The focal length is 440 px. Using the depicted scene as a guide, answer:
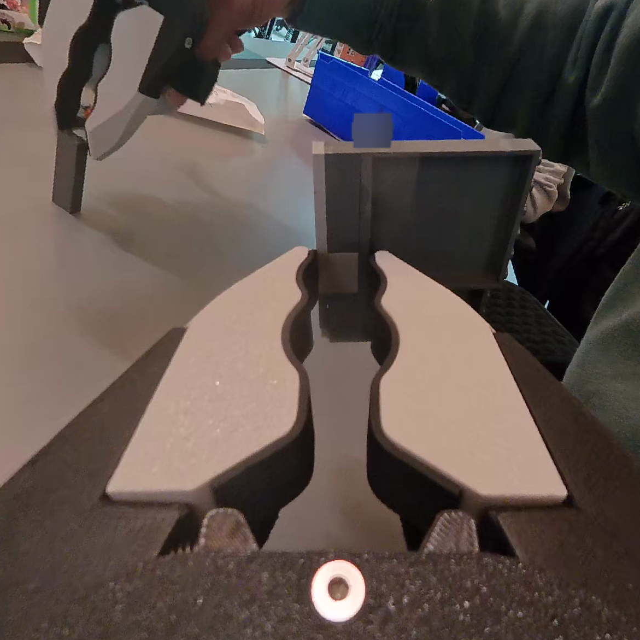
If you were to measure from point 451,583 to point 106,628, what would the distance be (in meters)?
0.037

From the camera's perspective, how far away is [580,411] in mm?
76

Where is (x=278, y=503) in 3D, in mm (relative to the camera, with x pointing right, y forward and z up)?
(-7, 78, -31)

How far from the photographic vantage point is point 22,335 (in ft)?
0.684

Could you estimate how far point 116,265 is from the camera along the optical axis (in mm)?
267

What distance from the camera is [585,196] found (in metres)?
1.005

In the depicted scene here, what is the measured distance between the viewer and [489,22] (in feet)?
0.966

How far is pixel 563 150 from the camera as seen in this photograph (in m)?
0.345

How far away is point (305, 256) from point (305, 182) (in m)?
0.397

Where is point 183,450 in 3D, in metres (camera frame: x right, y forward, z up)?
(-0.021, 0.071, -0.020)

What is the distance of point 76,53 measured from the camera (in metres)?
0.242

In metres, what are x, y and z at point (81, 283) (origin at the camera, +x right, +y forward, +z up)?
(-0.128, 0.245, 0.021)

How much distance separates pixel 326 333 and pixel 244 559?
0.317ft

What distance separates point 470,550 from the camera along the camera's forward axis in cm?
5.8

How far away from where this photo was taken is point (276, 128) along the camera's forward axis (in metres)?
0.612
